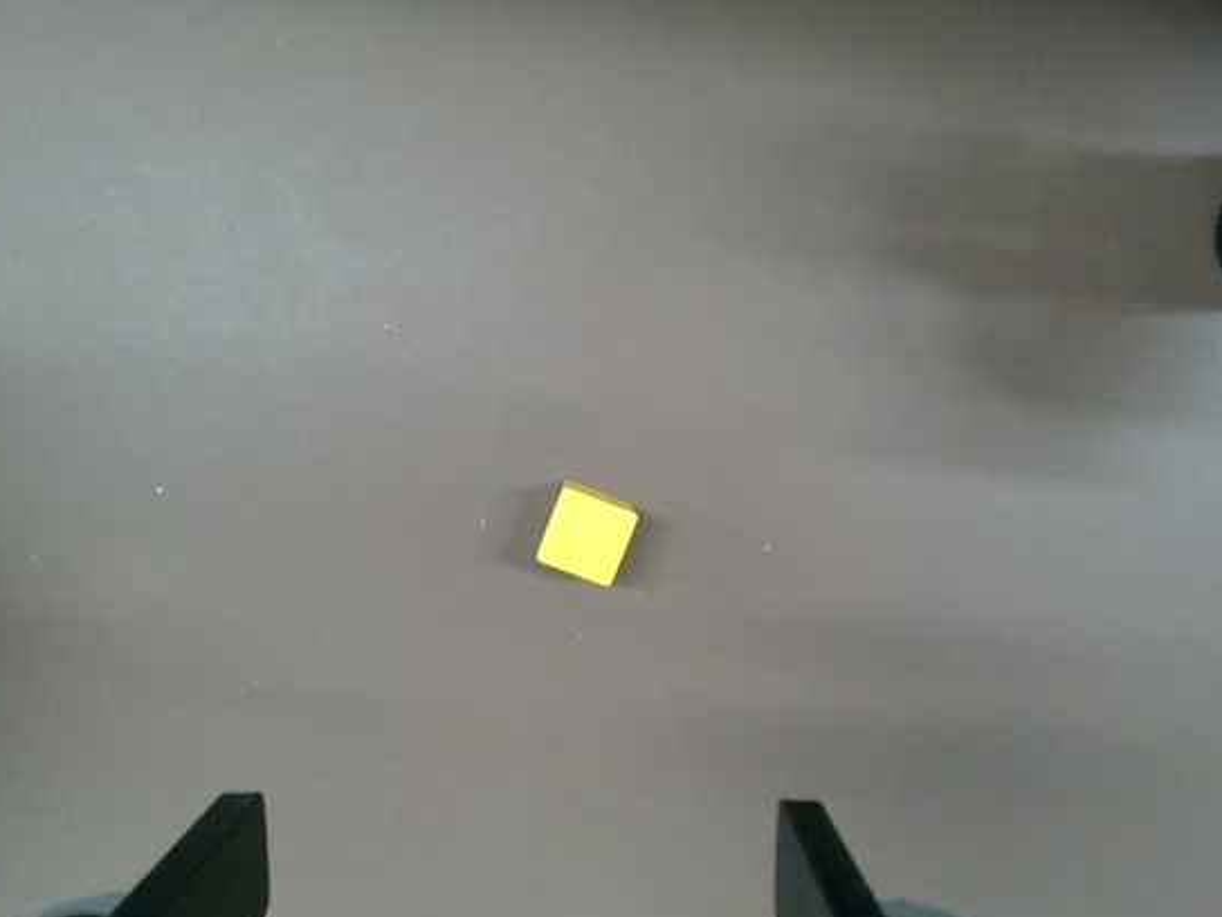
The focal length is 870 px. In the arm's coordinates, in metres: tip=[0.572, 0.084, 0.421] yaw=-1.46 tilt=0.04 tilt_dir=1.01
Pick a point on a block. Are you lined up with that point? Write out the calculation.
Block: pixel (589, 533)
Going straight down, the gripper lands at: (583, 545)
Offset right in the image ~ 0.004 m
Offset up in the image ~ 0.007 m
Image right, in the arm's axes = (cos(yaw), sin(yaw)) = (cos(-1.46), sin(-1.46)) = (0.111, -0.994)
Image up, in the arm's axes = (-sin(yaw), cos(yaw)) = (0.994, 0.111)
Move = offset right * image right + offset up * image up = 0.004 * (0.111, -0.994) + 0.007 * (0.994, 0.111) = (0.007, -0.003) m
Goal = tip + move = (0.572, 0.084) + (0.007, -0.003) = (0.579, 0.081) m
Length of the move = sqrt(0.007**2 + (-0.003)**2) = 0.008 m
Lined up (within 0.02 m)? 0.008 < 0.02, so yes
